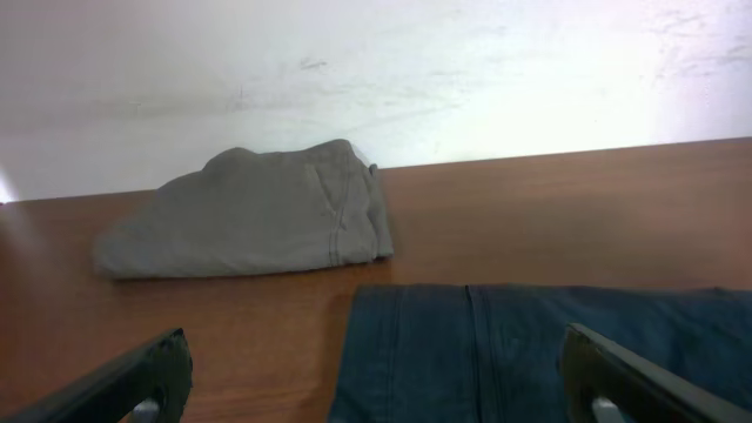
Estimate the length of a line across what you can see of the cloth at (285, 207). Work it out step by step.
Actual size ≈ 31.2 cm
Opposite edges: (121, 221), (383, 200)
Size in pixels = sqrt((383 - 121)^2 + (221 - 200)^2) = 263 px
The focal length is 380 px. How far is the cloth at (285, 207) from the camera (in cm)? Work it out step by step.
Distance from the camera = focal length * actual size / size in pixels = 380 * 31.2 / 263 = 45.1 cm
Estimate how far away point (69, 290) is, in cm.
40.3
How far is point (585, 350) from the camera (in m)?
0.083
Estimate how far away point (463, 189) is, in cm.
55.1
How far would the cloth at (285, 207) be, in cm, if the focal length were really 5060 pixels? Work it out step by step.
Distance from the camera = focal length * actual size / size in pixels = 5060 * 31.2 / 263 = 600.3 cm
